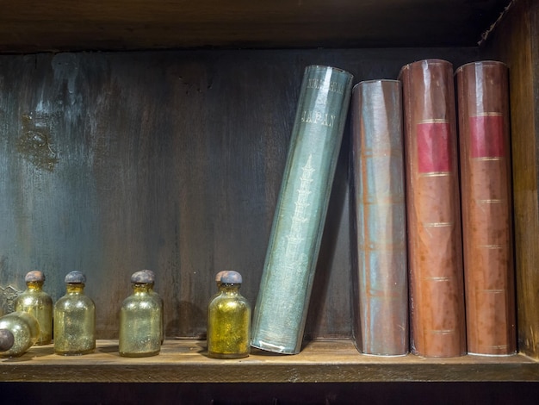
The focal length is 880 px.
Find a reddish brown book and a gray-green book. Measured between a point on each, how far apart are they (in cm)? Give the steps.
Reddish brown book: at (433, 209), depth ≈ 74.4 cm
Gray-green book: at (300, 210), depth ≈ 76.1 cm
Offset in the image plane ≈ 11.1 cm
Depth offset = 76.1 - 74.4 = 1.7 cm
Distance = √(offset in the image plane² + depth offset²) = √(11.1² + 1.7²) = 11.2 cm
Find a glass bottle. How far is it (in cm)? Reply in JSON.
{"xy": [229, 320], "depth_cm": 74.6}
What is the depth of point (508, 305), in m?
0.74
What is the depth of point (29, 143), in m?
0.87
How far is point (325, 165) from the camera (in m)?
0.77
